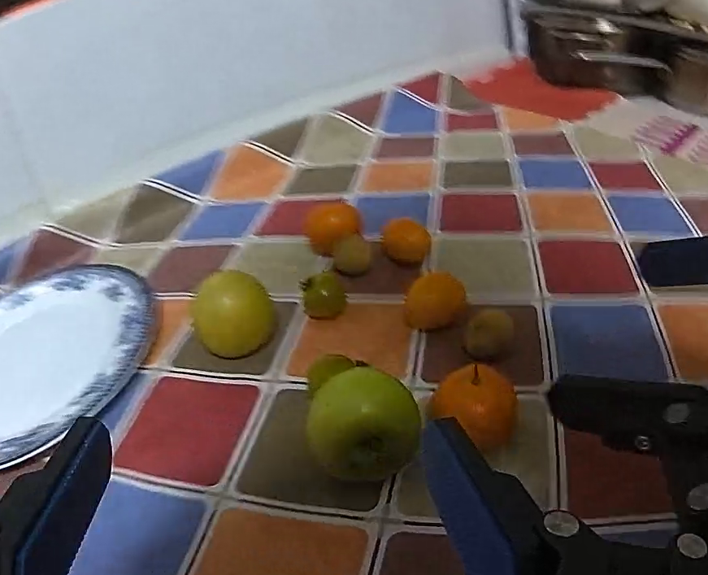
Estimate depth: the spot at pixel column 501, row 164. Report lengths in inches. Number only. 18.5
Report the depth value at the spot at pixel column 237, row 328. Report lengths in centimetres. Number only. 27.5
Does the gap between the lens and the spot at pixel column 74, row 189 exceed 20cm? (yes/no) Yes
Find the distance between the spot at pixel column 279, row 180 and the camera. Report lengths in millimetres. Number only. 504
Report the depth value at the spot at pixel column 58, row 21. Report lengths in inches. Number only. 13.9
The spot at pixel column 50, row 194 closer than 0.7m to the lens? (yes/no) Yes
